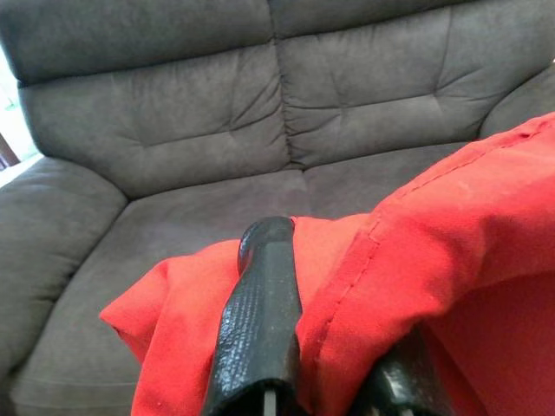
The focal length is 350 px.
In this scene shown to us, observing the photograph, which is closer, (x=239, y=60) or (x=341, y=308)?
(x=341, y=308)

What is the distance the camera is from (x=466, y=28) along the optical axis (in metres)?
0.851

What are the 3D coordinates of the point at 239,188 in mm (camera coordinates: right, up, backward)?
(-99, 49, -861)

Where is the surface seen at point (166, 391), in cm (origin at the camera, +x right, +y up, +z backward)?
(-2.3, -3.7, -7.2)

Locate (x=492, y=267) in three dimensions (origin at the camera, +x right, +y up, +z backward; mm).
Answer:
(36, -10, -60)

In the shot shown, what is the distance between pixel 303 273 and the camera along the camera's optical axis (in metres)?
0.065

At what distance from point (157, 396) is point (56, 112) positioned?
1.024 m

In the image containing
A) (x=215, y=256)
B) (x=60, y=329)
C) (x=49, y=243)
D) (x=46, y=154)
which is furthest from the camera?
(x=46, y=154)

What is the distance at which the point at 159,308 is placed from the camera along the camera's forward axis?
95mm

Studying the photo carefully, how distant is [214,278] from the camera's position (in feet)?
0.305

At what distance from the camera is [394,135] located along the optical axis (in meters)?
0.896

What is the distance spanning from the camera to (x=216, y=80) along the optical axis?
0.887m

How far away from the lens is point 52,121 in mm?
896

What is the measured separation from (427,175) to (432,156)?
84.9 centimetres

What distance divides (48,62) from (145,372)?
1037 mm

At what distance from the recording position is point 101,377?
537 millimetres

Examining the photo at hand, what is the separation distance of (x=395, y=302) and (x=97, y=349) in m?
0.614

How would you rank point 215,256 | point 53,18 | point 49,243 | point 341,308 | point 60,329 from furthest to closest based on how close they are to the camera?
point 53,18, point 49,243, point 60,329, point 215,256, point 341,308

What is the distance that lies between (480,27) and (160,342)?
1034mm

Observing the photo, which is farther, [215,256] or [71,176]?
[71,176]

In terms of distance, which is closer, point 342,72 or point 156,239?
point 156,239

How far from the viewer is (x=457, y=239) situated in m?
0.055

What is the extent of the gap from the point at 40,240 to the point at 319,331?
0.773 metres
